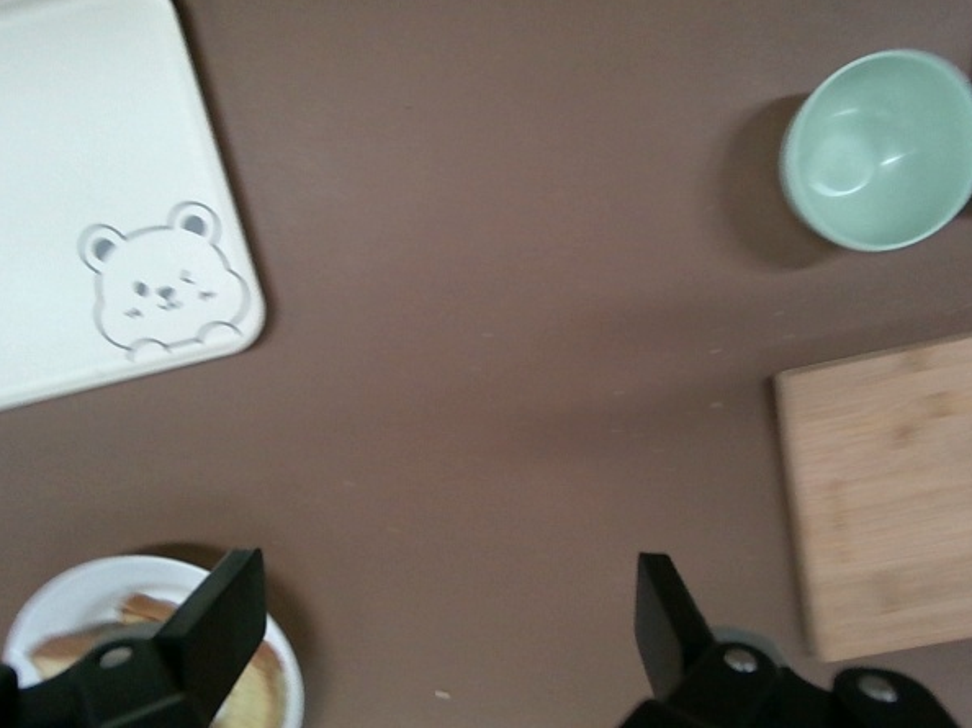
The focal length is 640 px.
The TCP must translate sideways to align with the cutting board near x=899, y=440, by 309 millimetres to the right.
Looking down the gripper's axis, the fingertips are behind the cutting board near x=899, y=440 by 292 millimetres.
